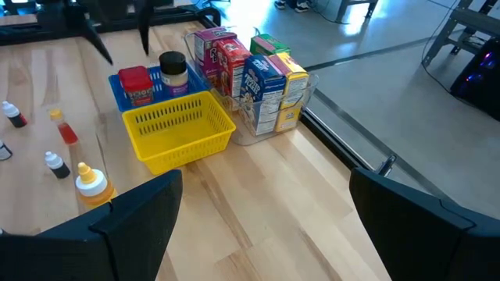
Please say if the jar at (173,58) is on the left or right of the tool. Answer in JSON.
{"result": "left"}
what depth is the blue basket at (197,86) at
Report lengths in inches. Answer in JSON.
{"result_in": 19.3}
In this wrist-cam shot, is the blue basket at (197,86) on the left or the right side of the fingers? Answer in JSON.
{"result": "left"}
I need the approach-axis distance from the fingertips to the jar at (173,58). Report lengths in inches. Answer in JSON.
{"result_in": 13.7}
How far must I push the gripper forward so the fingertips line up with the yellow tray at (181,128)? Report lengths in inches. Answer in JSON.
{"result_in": 13.8}
